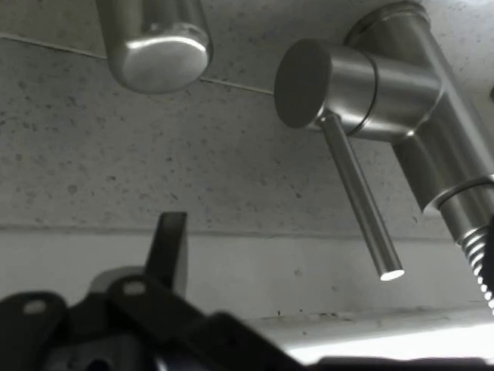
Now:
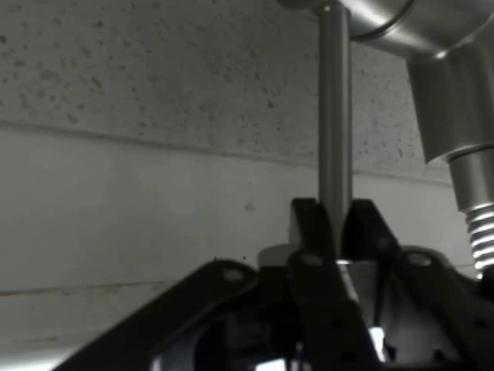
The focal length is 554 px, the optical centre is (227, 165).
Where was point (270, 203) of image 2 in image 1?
[313, 268]
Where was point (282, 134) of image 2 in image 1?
[313, 216]
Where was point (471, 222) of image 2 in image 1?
[465, 248]
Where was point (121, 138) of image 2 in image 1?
[197, 232]
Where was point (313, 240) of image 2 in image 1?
on the gripper
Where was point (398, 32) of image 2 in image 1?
[372, 123]
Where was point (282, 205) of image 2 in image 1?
[324, 268]
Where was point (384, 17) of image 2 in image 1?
[360, 116]
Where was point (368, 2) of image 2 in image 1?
[347, 109]
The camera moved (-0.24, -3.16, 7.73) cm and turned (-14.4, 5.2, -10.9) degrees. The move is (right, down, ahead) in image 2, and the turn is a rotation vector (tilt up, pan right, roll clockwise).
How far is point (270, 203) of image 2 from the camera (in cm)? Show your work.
In image 1: (313, 268)
Lens distortion: small
Corrected for the turn = (313, 268) rotated by (14.4, -5.2, 10.9) degrees = (254, 137)
Disparity in y = 137 - 203 = -66 px
Pixels from centre = 137 - 165 = -28 px
Depth = (focal length * move down - pixels from centre * move ahead) / disparity = (554 * (-3.16) - (-28) * 7.73) / (-66) = (-1750.64 - (-216.44)) / (-66) = -1534.2 / (-66) = 23.2 cm
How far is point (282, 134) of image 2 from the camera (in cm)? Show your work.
In image 1: (313, 216)
Lens distortion: small
Corrected for the turn = (313, 216) rotated by (14.4, -5.2, 10.9) degrees = (265, 87)
Disparity in y = 87 - 134 = -47 px
Pixels from centre = 87 - 165 = -78 px
Depth = (focal length * move down - pixels from centre * move ahead) / disparity = (554 * (-3.16) - (-78) * 7.73) / (-47) = (-1750.64 - (-602.94)) / (-47) = -1147.7 / (-47) = 24.4 cm
